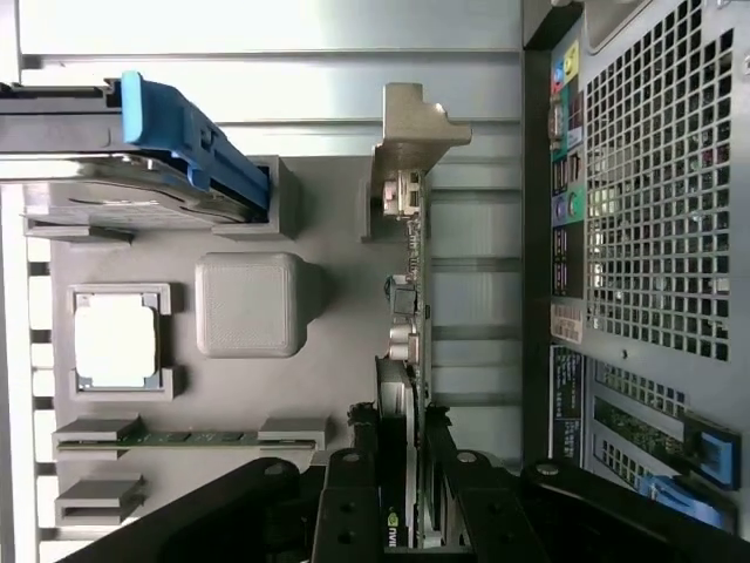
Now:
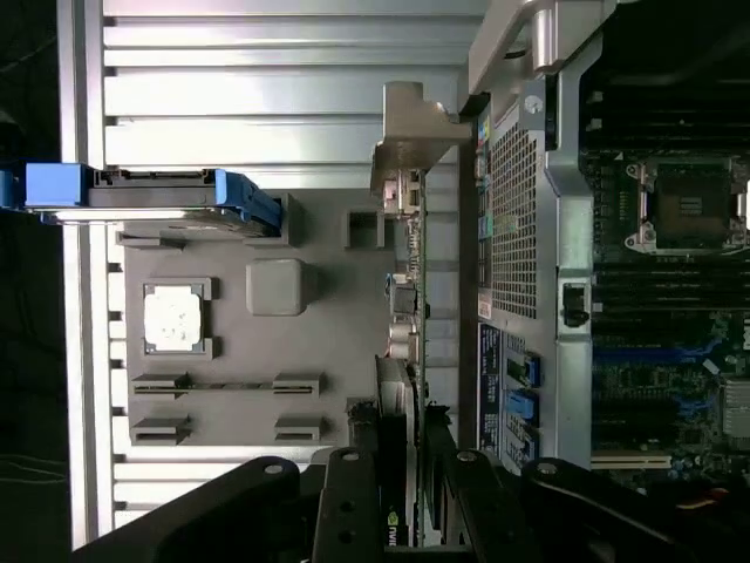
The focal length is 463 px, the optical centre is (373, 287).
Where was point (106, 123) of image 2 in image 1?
[24, 65]
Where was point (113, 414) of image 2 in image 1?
[38, 473]
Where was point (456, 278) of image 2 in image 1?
[517, 281]
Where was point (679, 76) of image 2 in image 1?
out of view
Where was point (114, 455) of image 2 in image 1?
[40, 530]
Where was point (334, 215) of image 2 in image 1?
[347, 193]
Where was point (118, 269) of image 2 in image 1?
[46, 271]
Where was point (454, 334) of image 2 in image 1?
[514, 360]
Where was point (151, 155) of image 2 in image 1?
hidden
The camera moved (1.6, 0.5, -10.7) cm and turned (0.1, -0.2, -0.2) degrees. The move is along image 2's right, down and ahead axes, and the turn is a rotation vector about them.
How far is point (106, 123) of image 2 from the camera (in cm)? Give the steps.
In image 1: (24, 65)
Lens distortion: small
Without the rotation = (24, 65) rotated by (-0.1, 0.2, 0.2) degrees = (28, 65)
Disparity in x = 28 − 106 = -78 px
Pixels from centre = 28 − 373 = -345 px
Depth = (focal length × move right − pixels from centre × move ahead) ÷ disparity = (463 × 1.6 − (-345) × (-10.7)) ÷ (-78) = (740.8 − 3691.5) ÷ (-78) = -2950.7 ÷ (-78) = 37.8 cm
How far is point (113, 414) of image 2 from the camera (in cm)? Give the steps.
In image 1: (38, 473)
Lens distortion: small
Without the rotation = (38, 473) rotated by (-0.1, 0.2, 0.2) degrees = (40, 472)
Disparity in x = 40 − 113 = -73 px
Pixels from centre = 40 − 373 = -333 px
Depth = (focal length × move right − pixels from centre × move ahead) ÷ disparity = (463 × 1.6 − (-333) × (-10.7)) ÷ (-73) = (740.8 − 3563.1) ÷ (-73) = -2822.3 ÷ (-73) = 38.7 cm
